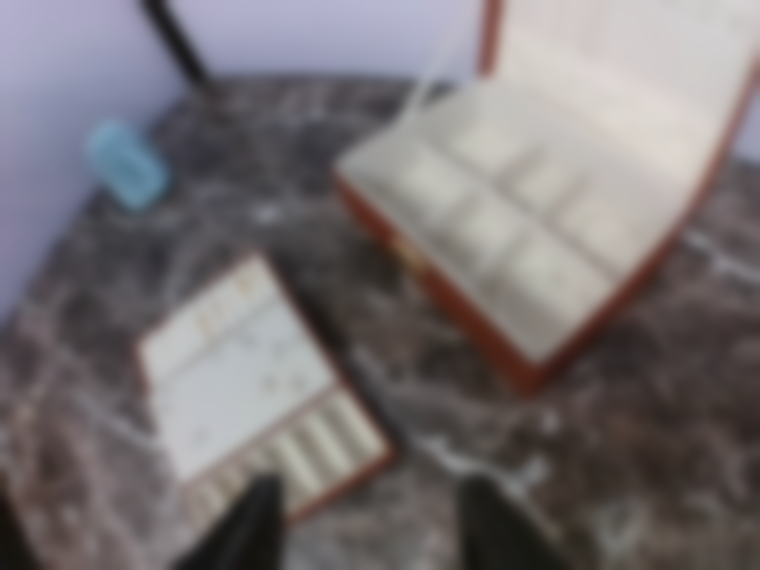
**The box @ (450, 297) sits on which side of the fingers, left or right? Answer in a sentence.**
With the gripper as reference, the box @ (450, 297) sits to the right.

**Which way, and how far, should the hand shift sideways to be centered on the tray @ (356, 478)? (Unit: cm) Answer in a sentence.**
To be in line with the tray @ (356, 478), the fingertips should slide 0.8 cm left.

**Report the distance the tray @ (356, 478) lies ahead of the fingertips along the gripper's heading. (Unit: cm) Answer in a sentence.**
For the fingertips to be even with the tray @ (356, 478), the arm must advance 9.8 cm.

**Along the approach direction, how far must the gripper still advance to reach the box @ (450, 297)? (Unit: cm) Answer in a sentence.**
Along where the gripper points, the separation between its tips and the box @ (450, 297) is 16.8 cm.

